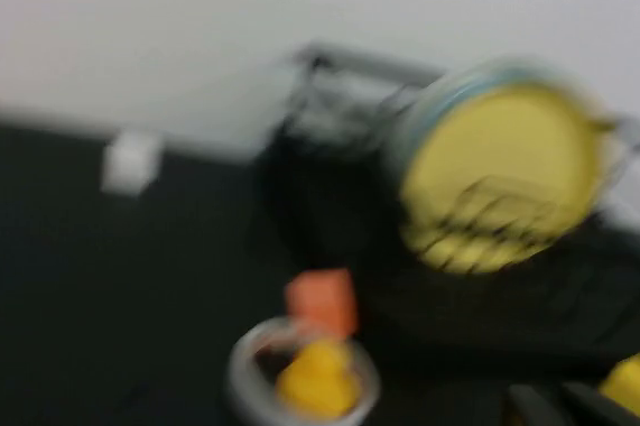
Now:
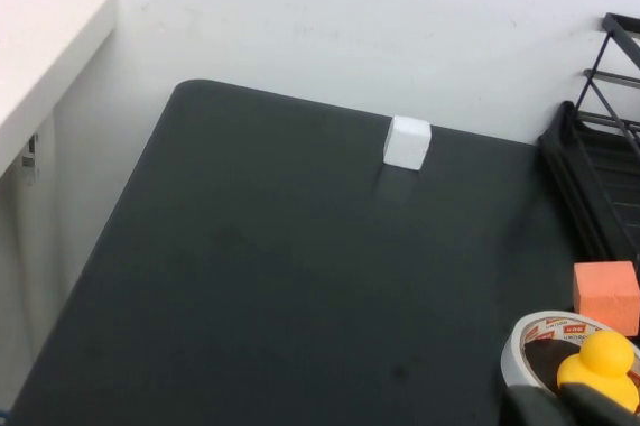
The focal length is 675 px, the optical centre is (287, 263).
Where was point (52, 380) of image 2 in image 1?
out of view
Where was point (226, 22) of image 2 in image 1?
out of view
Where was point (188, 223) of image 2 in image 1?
out of view
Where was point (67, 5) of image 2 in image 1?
out of view
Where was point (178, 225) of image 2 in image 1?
out of view
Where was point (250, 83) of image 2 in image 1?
out of view
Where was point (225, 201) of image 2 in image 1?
out of view
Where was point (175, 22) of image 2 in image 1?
out of view
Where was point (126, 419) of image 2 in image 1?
out of view
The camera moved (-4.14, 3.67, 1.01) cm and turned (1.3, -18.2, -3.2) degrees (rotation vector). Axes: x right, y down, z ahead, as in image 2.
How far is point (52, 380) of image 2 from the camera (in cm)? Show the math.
Match in image 1: out of view, so can't triangulate
Estimated depth: about 34.2 cm
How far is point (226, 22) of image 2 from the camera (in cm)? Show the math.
Match in image 1: out of view, so can't triangulate
Estimated depth: about 64.4 cm
